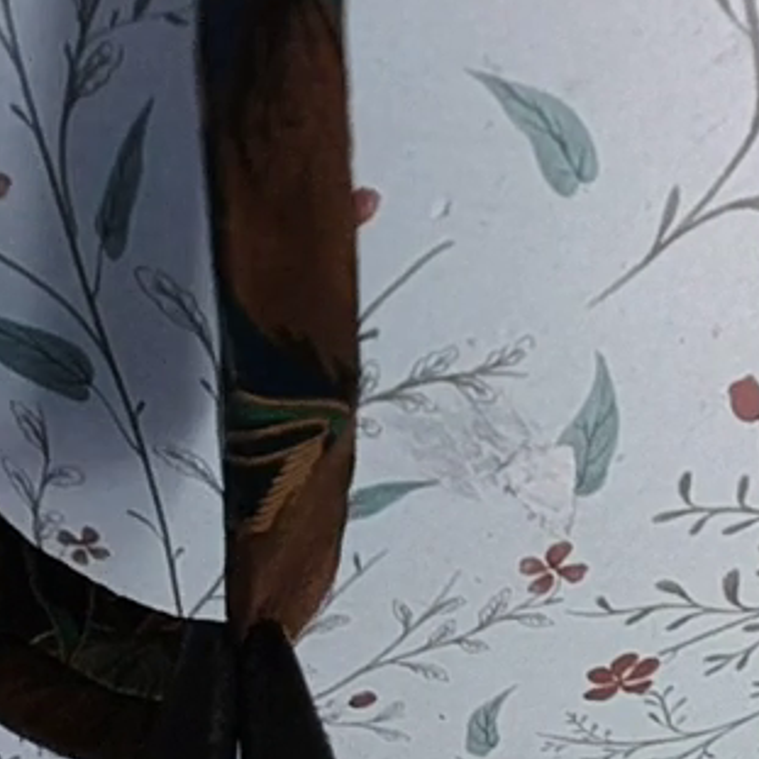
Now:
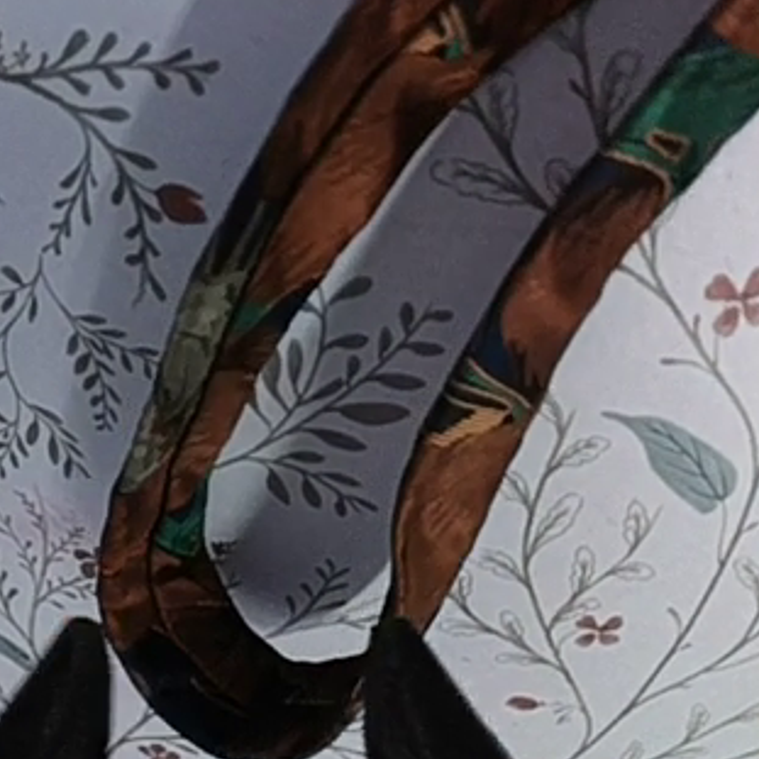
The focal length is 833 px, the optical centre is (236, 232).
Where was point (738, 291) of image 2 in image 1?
out of view
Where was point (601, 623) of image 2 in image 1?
[79, 536]
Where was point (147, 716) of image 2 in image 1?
out of view
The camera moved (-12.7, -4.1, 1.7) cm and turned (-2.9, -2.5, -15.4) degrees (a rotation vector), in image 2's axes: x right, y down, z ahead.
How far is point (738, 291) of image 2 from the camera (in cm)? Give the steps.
Same point in image 1: out of view, so can't triangulate
Depth: about 13.1 cm
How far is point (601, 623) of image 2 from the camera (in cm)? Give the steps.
Same point in image 1: (79, 536)
Lens distortion: too large to triangulate
Depth: about 16.4 cm
